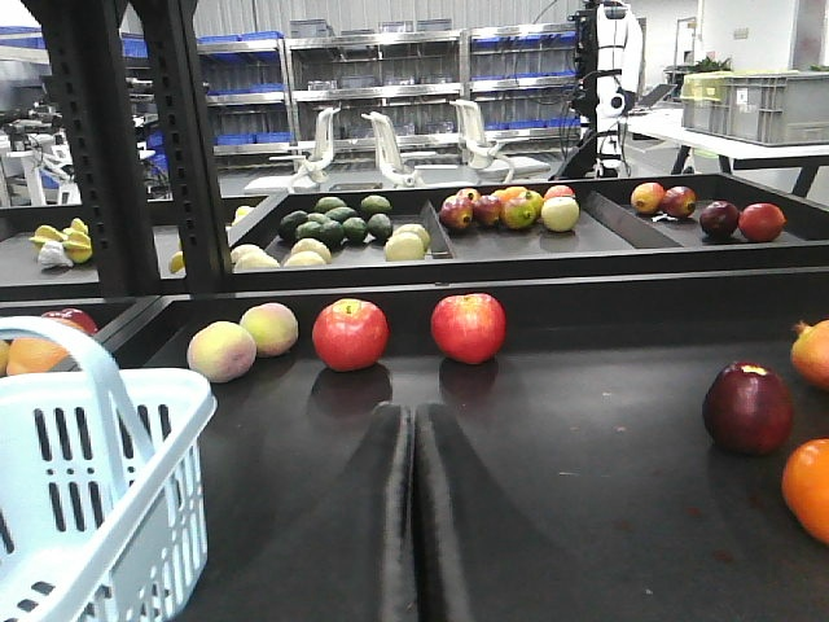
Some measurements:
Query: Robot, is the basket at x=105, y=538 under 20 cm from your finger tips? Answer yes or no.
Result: No
